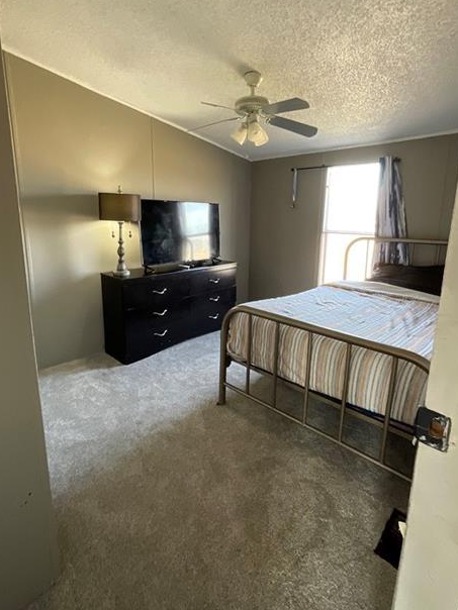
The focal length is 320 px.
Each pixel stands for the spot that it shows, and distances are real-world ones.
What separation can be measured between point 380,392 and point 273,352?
2.26ft

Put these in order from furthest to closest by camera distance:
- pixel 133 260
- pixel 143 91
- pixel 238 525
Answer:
pixel 133 260
pixel 143 91
pixel 238 525

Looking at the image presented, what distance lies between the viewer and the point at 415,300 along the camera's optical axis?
2883 mm

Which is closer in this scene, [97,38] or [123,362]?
[97,38]

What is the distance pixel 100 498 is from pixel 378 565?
131 centimetres

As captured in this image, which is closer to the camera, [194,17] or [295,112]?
[194,17]

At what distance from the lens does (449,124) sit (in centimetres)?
292

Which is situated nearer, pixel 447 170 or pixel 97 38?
pixel 97 38

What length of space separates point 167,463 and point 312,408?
3.78 feet

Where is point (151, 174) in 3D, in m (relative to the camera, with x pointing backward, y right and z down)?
(-3.41, -0.86, -1.46)

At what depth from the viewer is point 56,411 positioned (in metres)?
2.43

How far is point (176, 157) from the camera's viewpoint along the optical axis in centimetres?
361

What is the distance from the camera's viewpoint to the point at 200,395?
264cm

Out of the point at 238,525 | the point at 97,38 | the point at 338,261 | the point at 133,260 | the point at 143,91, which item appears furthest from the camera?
the point at 338,261

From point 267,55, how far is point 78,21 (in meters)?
1.21

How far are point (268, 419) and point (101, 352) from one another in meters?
1.97

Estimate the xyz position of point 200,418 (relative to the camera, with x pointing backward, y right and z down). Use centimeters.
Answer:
(-234, -20, 79)

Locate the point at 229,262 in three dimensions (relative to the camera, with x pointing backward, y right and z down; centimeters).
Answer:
(-409, 0, -58)

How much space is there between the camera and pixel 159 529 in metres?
1.55

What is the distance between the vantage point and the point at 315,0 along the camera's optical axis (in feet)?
4.78

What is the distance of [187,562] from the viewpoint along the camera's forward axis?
142 centimetres

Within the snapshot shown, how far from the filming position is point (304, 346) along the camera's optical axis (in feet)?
6.64

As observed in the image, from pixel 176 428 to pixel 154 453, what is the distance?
0.25 m
